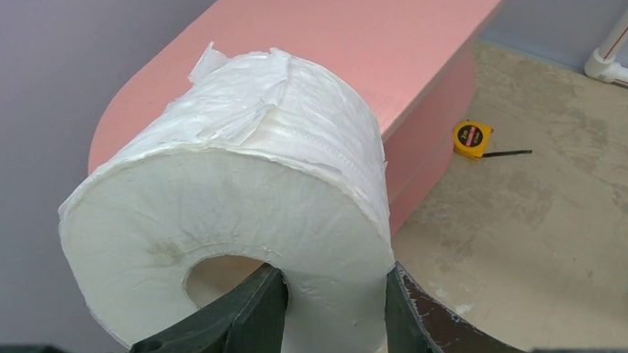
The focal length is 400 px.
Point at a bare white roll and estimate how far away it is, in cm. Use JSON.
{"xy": [247, 177], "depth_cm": 11.1}
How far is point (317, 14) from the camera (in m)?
0.301
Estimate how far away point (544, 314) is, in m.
0.560
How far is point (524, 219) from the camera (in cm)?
60.7
